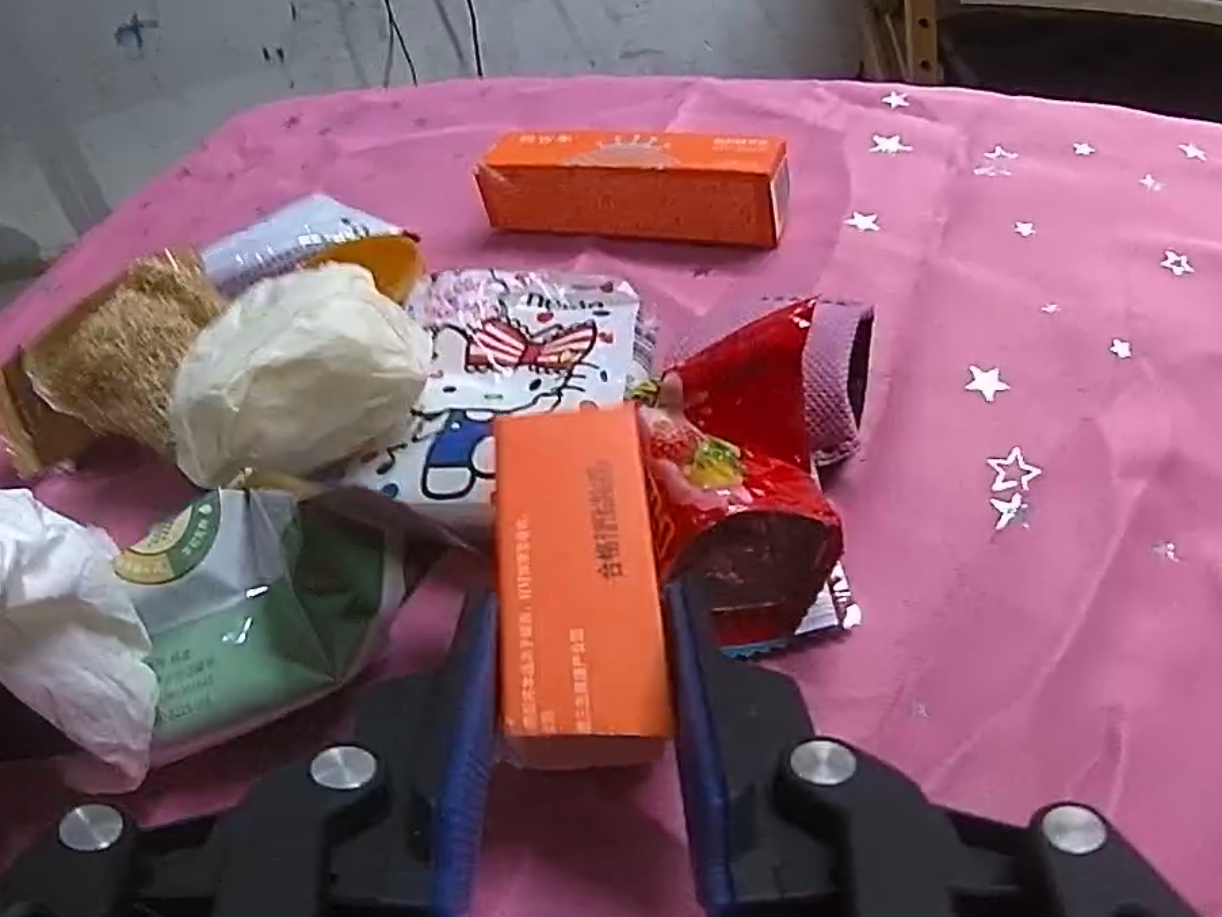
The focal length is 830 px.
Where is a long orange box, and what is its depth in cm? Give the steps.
Pixel: (633, 187)
Opposite edges: (627, 241), (633, 132)
Apparent size = √((633 - 627)² + (241 - 132)²) = 109 px
Physical size ≈ 3.3 cm
Depth = focal length × physical size / apparent size = 830 × 3.3 / 109 = 25.1 cm
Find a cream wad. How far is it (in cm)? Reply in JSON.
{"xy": [298, 390], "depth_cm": 14.9}
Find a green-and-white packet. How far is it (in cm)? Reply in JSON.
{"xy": [251, 607], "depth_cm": 12.9}
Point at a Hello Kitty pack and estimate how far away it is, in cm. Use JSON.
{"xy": [522, 363], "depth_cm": 18.2}
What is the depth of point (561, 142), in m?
0.250
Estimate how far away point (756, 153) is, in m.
0.222
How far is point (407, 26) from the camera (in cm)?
151.7
